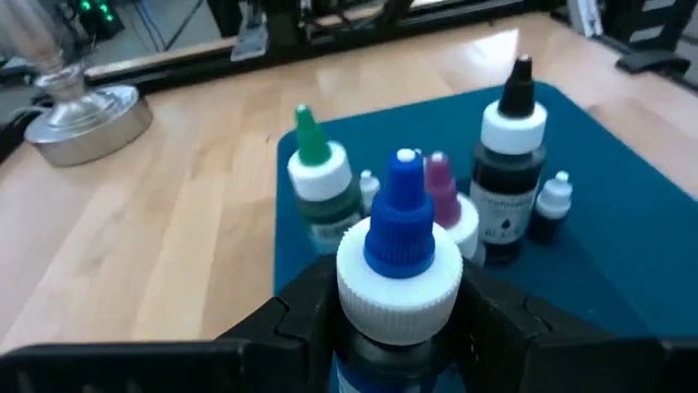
camera proximity the black-tipped bottle at pixel (509, 164) vs the purple-tipped bottle at pixel (442, 202): The purple-tipped bottle
3D distance between the blue-tipped food coloring bottle at pixel (400, 257) and the black-tipped bottle at pixel (509, 164): 10.8cm
nearer to lens (the green-tipped bottle at pixel (317, 180) / the blue-tipped food coloring bottle at pixel (400, 257)): The blue-tipped food coloring bottle
required jaw opening for the black-tipped bottle at pixel (509, 164): 3.0cm
